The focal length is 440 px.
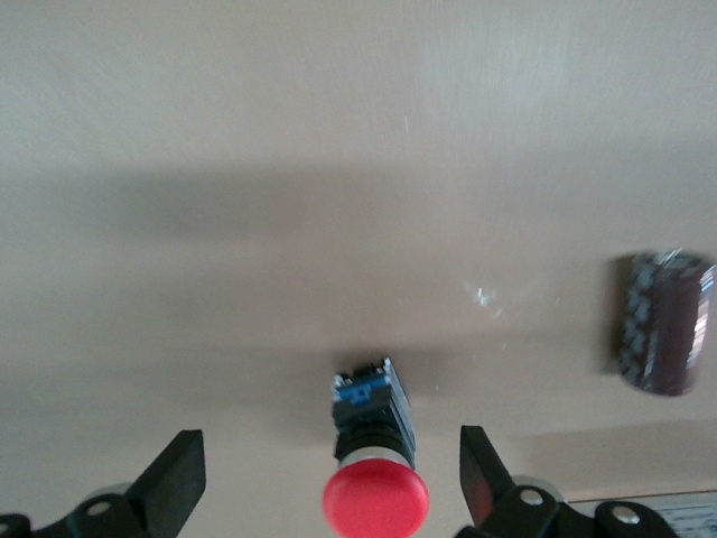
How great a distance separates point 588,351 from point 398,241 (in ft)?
0.364

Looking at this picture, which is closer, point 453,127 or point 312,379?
point 453,127

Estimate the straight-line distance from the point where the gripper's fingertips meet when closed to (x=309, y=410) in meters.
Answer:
0.065

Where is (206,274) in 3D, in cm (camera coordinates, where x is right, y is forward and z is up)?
(-7.3, 20.3, 0.0)

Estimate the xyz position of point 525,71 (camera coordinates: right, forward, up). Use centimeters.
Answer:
(6.7, 17.5, 8.2)

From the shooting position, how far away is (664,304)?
18.4 cm

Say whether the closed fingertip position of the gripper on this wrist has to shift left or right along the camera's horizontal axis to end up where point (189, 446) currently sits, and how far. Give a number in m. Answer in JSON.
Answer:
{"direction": "left", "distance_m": 0.045}

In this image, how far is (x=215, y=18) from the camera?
0.170m

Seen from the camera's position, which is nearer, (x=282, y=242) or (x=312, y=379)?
(x=282, y=242)

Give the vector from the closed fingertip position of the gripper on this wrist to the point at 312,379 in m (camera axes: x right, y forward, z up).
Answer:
(-0.015, 0.056, 0.009)

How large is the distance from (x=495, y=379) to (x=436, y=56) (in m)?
0.153

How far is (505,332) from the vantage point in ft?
0.693

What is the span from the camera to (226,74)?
6.94 inches

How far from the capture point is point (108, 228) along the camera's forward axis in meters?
0.197

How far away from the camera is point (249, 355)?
21.7 centimetres

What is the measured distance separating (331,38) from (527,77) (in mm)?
81

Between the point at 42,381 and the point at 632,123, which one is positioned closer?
the point at 632,123

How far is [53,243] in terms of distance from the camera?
19.9 cm

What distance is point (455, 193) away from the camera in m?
0.191

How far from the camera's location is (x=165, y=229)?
19.7cm

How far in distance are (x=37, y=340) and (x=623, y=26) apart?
0.299 m

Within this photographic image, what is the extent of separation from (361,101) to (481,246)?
8.2 centimetres

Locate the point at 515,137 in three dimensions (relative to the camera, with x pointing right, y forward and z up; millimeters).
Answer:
(65, 183, 58)

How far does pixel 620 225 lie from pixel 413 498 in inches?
5.78

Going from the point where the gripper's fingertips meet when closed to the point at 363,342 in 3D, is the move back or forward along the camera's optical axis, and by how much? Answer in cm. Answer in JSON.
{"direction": "forward", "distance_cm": 5.0}
